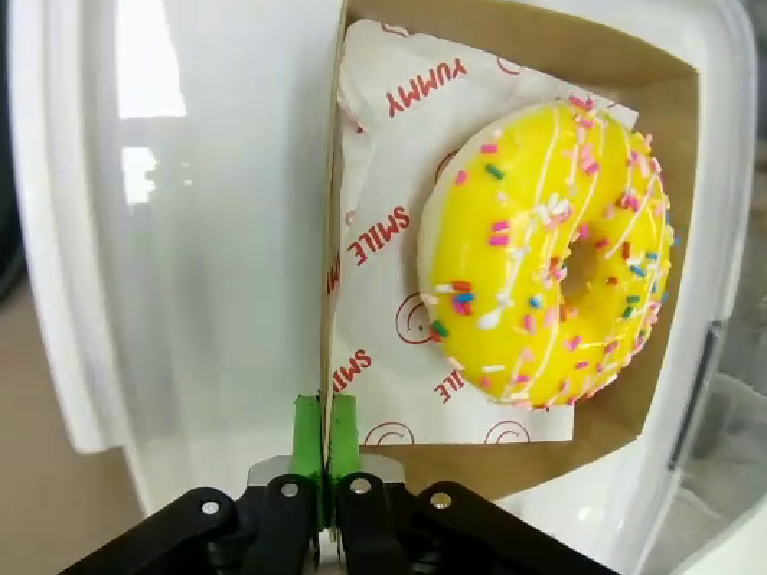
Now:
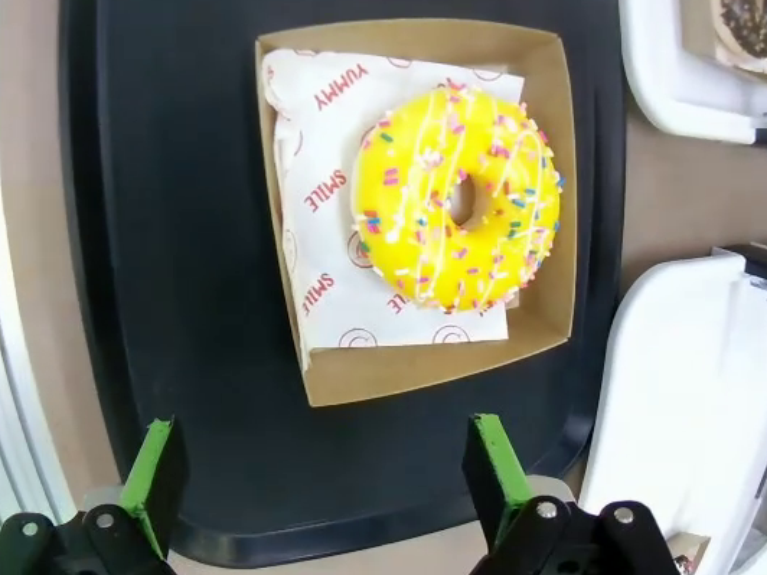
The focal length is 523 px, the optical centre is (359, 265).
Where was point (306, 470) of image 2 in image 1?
out of view
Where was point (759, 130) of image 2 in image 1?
out of view
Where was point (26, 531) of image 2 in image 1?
on the gripper
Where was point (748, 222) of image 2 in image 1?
out of view
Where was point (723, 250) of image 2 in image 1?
out of view
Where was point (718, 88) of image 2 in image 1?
out of view
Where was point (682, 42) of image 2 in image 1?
out of view
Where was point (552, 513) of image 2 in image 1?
on the gripper
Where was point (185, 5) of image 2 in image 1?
out of view
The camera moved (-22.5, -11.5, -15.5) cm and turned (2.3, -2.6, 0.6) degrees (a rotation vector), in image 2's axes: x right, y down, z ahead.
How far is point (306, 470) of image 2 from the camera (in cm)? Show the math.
Same point in image 1: out of view, so can't triangulate
Estimated depth ≈ 24.8 cm
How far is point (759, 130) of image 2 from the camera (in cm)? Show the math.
Same point in image 1: out of view, so can't triangulate
Estimated depth ≈ 26.5 cm
